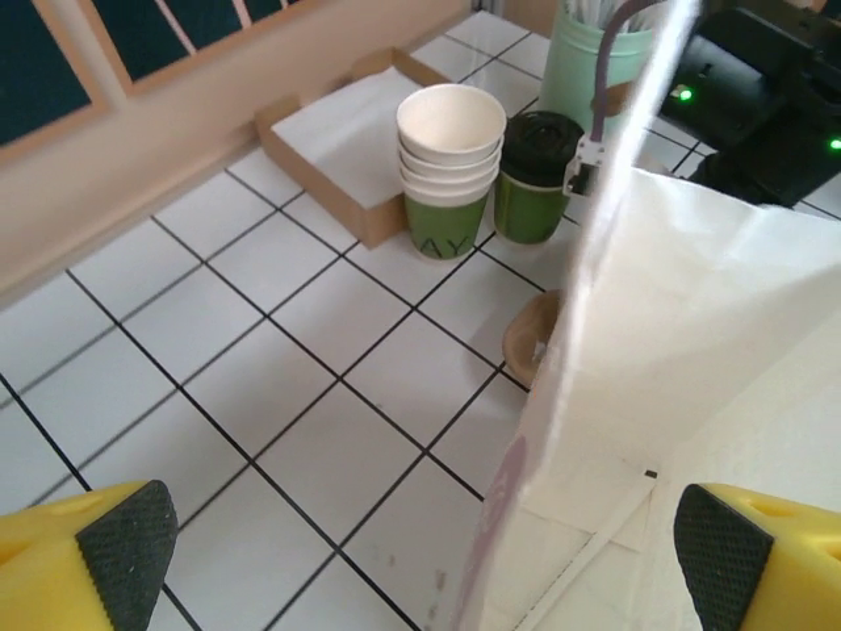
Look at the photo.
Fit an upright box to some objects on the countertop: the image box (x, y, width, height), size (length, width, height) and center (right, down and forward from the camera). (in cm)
- green paper cup: [405, 191, 83, 69]; [7.1, 2.1, 8.2]; [2.2, -7.4, 49.6] cm

